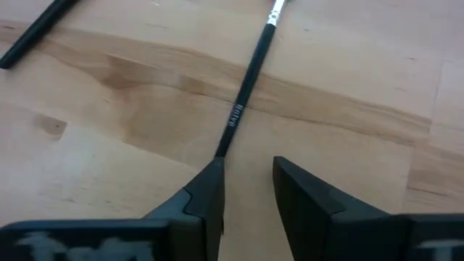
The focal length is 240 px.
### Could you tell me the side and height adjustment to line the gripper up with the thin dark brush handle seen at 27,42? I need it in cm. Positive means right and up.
(-13.2, 5.5)

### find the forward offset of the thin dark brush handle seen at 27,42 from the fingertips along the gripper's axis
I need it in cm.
5.3

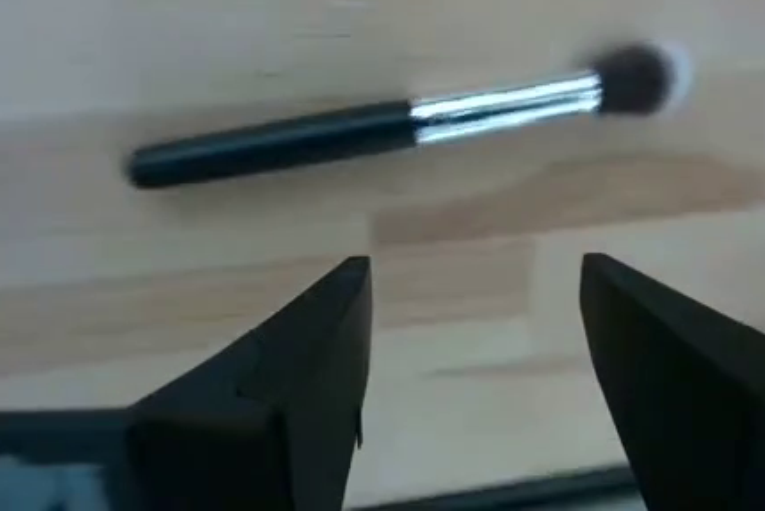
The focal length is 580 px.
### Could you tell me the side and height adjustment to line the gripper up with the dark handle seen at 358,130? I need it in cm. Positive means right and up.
(-2.9, 1.7)

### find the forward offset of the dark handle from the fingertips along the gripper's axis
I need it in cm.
4.7

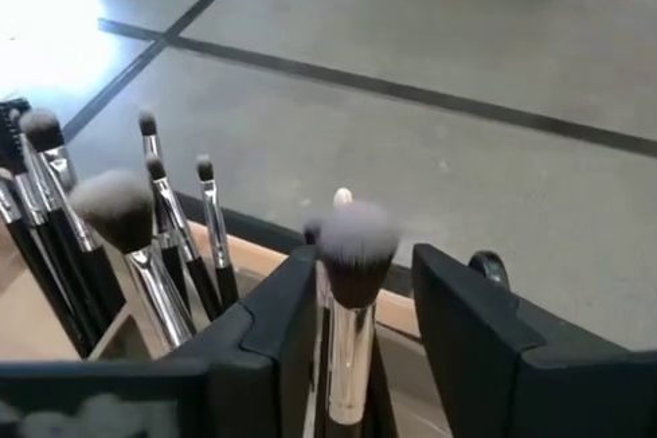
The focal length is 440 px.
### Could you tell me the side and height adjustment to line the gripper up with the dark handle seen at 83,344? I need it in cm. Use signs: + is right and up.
(-10.6, -5.9)

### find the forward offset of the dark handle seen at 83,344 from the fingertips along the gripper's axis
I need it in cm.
4.1

